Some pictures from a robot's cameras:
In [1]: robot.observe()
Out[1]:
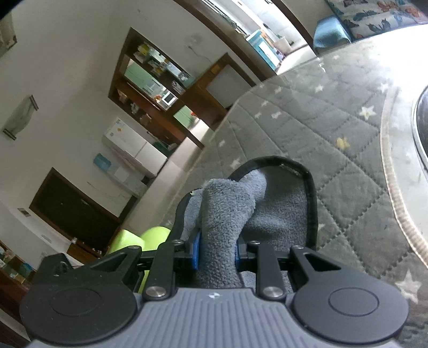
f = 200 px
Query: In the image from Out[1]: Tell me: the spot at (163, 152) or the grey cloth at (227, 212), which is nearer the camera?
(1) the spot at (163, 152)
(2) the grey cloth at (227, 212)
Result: (2)
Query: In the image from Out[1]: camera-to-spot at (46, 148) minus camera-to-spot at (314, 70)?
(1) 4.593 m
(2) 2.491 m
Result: (2)
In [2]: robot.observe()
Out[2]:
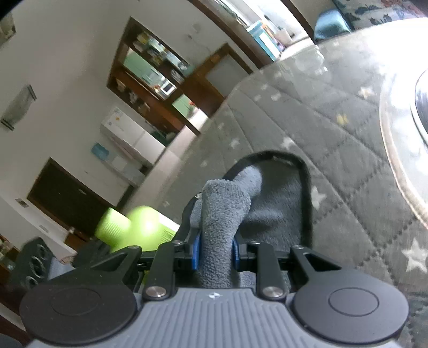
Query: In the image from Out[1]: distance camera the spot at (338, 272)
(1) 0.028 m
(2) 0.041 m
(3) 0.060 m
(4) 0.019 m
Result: (3)
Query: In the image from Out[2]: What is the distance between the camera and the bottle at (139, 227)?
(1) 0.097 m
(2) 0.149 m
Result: (2)
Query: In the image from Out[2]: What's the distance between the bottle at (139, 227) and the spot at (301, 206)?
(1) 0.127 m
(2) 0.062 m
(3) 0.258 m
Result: (1)
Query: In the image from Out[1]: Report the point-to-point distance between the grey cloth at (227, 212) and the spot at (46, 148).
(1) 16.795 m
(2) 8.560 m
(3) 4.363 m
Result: (3)
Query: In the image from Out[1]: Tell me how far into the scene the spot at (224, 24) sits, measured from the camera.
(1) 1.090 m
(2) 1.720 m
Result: (2)
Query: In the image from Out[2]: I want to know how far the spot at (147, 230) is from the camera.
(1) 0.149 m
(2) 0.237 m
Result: (1)
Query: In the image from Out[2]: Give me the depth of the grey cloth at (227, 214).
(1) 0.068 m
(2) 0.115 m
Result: (2)
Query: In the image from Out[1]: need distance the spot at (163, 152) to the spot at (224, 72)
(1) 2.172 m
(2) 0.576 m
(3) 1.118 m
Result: (1)
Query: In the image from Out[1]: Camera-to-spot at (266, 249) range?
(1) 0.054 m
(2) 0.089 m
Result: (2)
